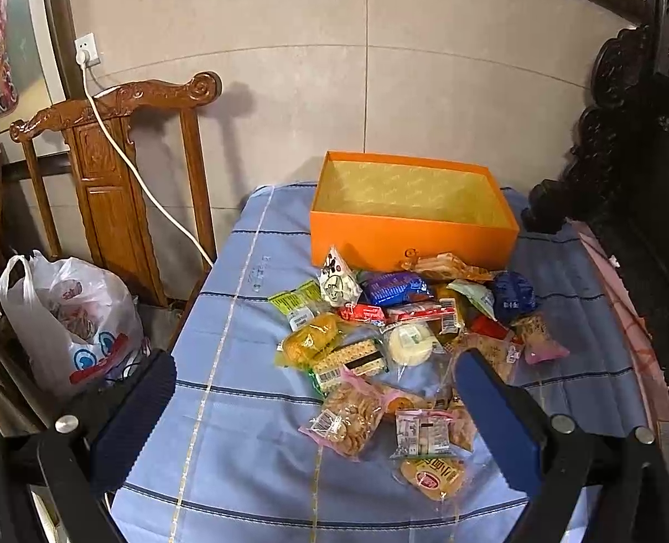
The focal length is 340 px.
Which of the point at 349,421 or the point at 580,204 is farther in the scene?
the point at 580,204

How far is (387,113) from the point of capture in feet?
2.055

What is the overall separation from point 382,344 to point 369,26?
545 mm

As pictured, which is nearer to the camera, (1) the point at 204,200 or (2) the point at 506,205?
(2) the point at 506,205

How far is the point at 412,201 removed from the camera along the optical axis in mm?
705

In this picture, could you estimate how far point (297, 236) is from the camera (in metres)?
0.640

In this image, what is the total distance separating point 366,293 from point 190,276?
0.765 meters

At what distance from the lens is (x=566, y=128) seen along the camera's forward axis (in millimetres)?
572

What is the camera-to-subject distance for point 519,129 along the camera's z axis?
60.2 centimetres

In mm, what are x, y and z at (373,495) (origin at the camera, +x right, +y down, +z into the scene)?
(47, 251, 322)

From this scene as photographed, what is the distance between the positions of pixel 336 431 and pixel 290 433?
0.062 m

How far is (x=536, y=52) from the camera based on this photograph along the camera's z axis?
18.79 inches

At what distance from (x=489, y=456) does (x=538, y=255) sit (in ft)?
1.402

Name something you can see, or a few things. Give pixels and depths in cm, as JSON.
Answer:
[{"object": "box", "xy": [411, 220], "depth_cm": 48.9}]

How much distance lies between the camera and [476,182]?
0.647 meters

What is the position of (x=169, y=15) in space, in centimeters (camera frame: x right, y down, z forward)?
(-33.3, -52.4, 49.1)

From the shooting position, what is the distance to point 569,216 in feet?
2.056
